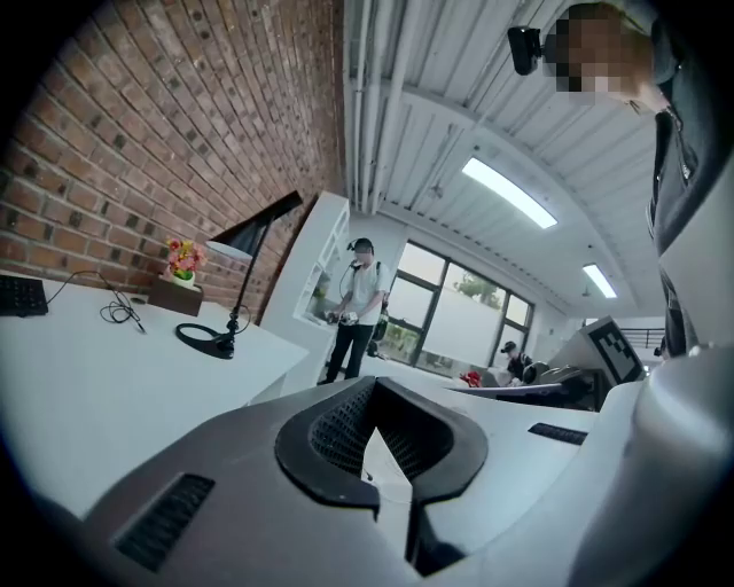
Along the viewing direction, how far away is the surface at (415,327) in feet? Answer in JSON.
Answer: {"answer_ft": 9.7}
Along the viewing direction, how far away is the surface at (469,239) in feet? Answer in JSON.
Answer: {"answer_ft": 9.2}
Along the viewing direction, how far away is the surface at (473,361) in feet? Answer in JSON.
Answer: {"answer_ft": 9.9}
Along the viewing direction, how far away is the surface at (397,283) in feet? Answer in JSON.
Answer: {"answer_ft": 9.8}
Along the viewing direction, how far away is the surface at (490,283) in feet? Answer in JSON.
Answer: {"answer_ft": 10.3}
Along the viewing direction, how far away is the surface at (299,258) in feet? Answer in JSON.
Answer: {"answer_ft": 4.5}
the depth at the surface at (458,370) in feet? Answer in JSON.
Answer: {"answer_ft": 9.7}
